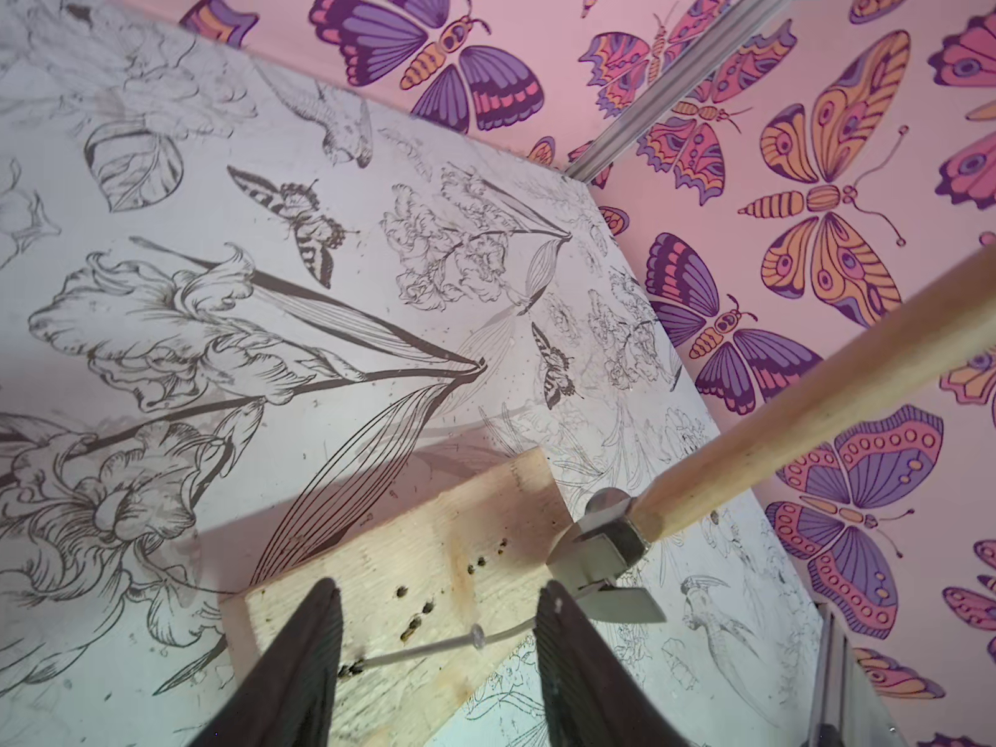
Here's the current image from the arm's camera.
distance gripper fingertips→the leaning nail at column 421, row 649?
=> Approx. 10.9 cm.
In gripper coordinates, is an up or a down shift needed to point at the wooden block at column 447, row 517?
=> Down.
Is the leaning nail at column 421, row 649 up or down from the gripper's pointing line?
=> Down.
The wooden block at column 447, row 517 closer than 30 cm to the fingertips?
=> Yes.
